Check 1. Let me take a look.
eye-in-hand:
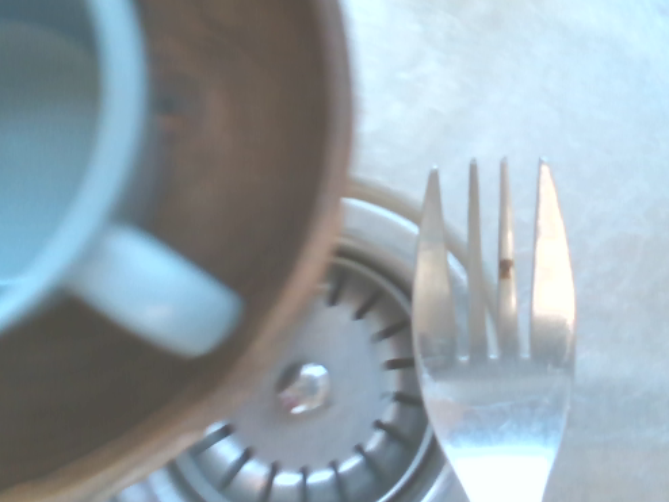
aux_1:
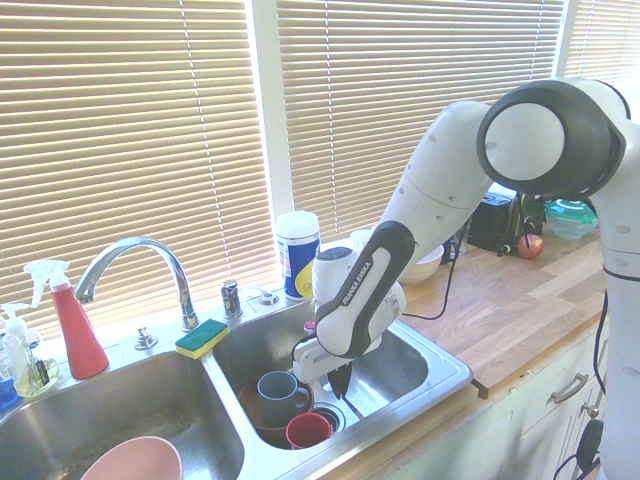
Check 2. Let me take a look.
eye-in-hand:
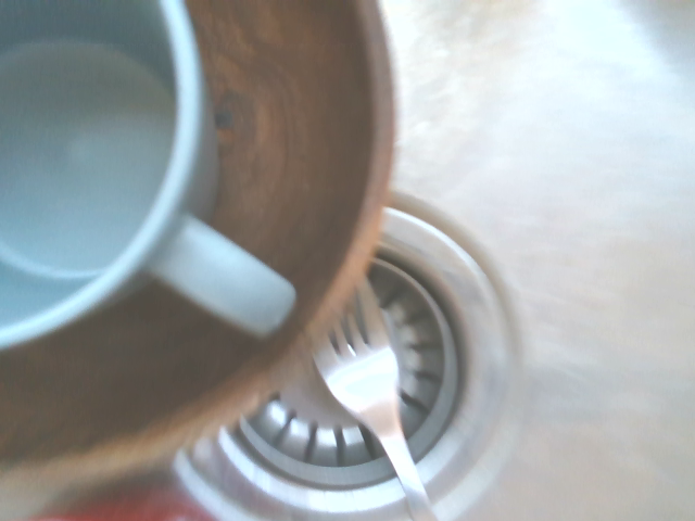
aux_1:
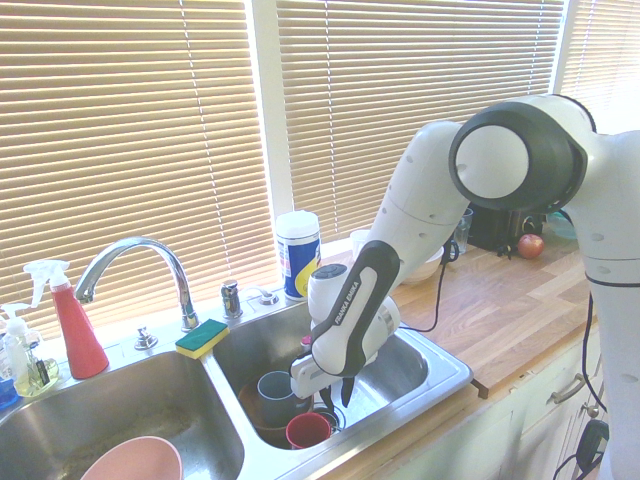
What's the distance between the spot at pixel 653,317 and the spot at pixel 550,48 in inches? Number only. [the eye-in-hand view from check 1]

3.3

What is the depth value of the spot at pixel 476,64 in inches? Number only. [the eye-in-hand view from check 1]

9.6

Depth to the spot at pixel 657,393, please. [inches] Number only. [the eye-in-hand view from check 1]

9.2

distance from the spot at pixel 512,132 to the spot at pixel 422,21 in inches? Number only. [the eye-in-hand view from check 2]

1.9

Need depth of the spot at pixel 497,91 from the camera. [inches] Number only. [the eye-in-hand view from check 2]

8.7

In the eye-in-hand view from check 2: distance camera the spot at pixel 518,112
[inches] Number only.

8.7

